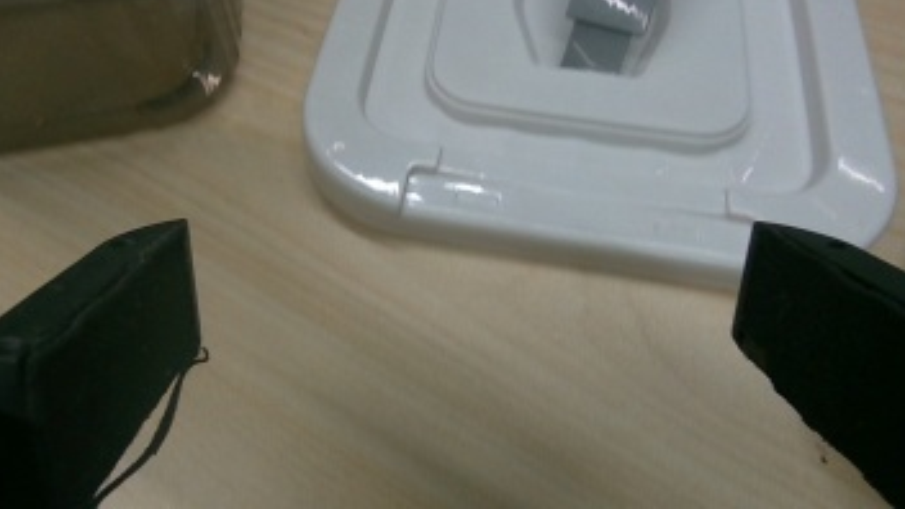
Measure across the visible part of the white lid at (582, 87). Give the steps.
Real size ≈ 17.3 cm
Edge pixels: (309, 87), (875, 87)
Size in pixels = 875 − 309 = 566 px
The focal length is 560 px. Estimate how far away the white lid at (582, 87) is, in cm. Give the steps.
Distance from the camera = focal length × real size / size in pixels = 560 × 17.3 / 566 = 17.1 cm
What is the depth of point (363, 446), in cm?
13.3
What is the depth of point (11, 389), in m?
0.052
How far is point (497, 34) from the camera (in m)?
0.191
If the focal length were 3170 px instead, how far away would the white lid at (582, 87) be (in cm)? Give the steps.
Distance from the camera = focal length × real size / size in pixels = 3170 × 17.3 / 566 = 96.9 cm
